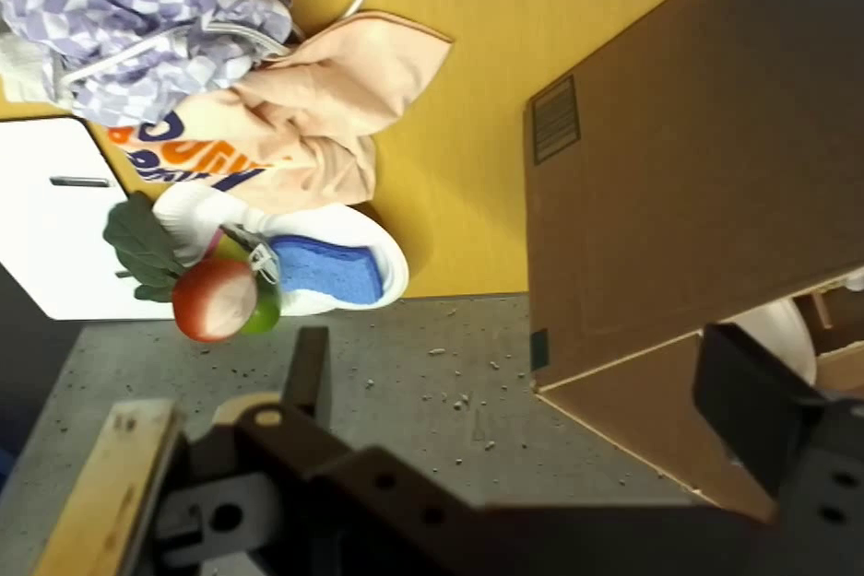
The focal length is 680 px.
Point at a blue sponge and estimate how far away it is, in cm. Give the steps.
Location: (333, 269)
Edges: (280, 261), (380, 279)
Size in the image = √((380 - 280)² + (279 - 261)²) = 102 px
Physical size ≈ 10.5 cm
Distance from the camera = focal length · physical size / size in the image = 680 · 10.5 / 102 = 70.0 cm
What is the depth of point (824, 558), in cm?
7.5
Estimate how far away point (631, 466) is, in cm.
58.3
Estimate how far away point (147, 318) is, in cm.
80.3
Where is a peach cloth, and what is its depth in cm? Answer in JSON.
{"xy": [291, 120], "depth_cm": 52.3}
